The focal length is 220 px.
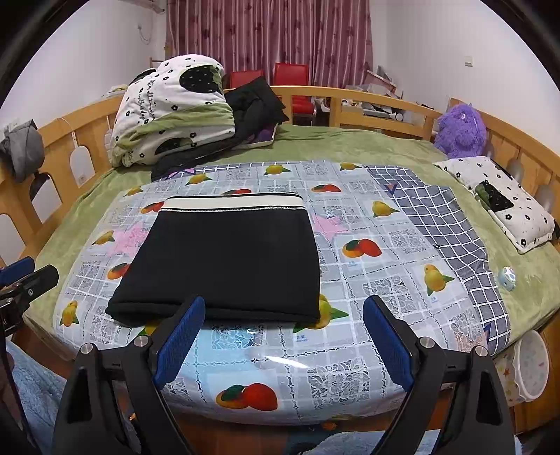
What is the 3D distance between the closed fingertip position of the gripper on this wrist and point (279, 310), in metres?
0.160

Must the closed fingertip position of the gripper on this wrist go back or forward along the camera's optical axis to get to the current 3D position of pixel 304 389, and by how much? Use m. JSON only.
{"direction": "forward", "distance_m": 0.093}

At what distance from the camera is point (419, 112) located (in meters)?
0.982

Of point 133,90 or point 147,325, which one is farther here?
point 133,90

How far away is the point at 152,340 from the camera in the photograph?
0.069 m

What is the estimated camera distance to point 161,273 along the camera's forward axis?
0.304 metres

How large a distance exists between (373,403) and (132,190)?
0.851 m

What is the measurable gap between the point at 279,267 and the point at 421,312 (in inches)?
9.75

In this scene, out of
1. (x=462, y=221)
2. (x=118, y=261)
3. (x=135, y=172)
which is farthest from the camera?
(x=135, y=172)

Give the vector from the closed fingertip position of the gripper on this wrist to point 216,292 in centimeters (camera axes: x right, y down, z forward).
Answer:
(-9.4, 3.8, 15.3)

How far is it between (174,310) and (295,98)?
7.071ft

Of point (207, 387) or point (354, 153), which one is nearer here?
point (207, 387)

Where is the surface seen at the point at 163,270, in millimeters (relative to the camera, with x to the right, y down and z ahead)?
(-195, 52, 309)

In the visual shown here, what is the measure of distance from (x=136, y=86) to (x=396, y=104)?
1376 mm

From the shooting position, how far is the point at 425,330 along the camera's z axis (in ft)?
0.850

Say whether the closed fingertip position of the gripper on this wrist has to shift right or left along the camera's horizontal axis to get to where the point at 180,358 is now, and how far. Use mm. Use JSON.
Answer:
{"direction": "left", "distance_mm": 47}

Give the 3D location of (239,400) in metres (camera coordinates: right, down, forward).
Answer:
(-0.057, 0.209, 0.217)

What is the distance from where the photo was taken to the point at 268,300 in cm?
28.2

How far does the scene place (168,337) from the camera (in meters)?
0.073

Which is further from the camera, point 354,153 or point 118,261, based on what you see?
point 354,153

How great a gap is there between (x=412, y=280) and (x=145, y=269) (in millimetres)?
471

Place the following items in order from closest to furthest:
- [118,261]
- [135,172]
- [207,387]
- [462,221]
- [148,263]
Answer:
[207,387]
[148,263]
[118,261]
[462,221]
[135,172]

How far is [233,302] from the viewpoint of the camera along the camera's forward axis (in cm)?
27.2

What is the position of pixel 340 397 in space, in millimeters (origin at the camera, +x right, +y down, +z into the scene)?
(72, 204, 215)

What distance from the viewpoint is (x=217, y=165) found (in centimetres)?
72.1

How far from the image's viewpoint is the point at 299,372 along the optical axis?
0.236 metres

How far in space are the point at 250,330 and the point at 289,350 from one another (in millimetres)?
63
